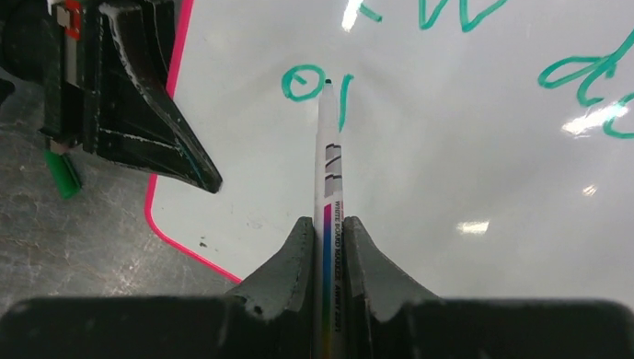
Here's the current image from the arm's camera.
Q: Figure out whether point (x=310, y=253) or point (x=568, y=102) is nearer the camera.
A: point (x=310, y=253)
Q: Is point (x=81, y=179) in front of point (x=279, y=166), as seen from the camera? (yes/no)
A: no
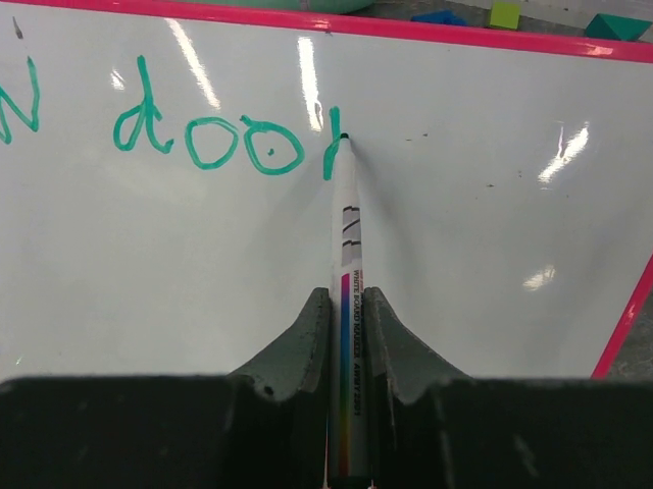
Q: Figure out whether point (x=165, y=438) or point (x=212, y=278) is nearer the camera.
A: point (x=165, y=438)
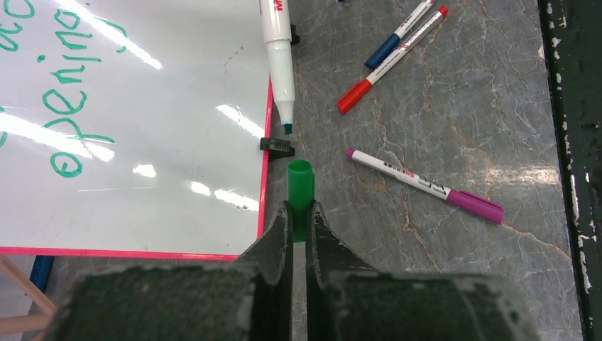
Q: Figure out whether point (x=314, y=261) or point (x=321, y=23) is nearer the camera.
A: point (x=314, y=261)
